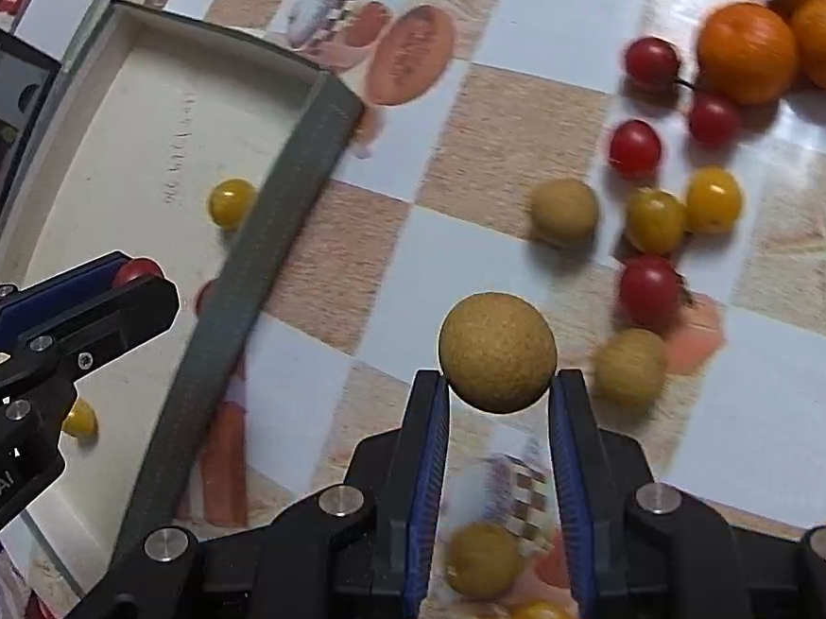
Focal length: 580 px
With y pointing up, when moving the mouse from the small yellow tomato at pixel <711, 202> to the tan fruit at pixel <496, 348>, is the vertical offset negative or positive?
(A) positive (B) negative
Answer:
(B)
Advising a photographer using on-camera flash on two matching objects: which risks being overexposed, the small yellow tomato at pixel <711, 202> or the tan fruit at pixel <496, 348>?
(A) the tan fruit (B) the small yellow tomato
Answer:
(A)
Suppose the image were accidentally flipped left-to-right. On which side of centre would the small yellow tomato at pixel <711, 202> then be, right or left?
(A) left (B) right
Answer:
(A)
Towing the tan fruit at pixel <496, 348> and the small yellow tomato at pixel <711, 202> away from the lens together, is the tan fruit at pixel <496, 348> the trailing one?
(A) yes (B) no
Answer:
(A)
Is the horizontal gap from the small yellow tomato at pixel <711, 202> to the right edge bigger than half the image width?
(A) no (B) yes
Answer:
(A)
